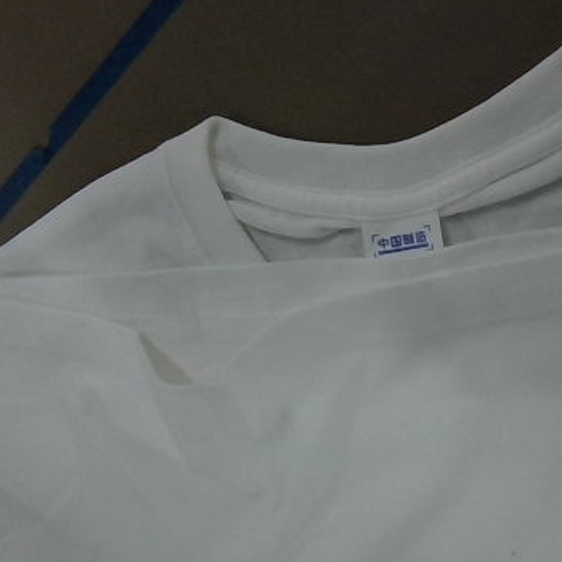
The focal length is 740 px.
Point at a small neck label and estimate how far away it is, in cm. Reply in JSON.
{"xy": [411, 235], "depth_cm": 26.8}
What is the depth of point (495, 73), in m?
0.26
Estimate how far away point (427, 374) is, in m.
0.28
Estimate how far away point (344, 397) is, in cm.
28.5
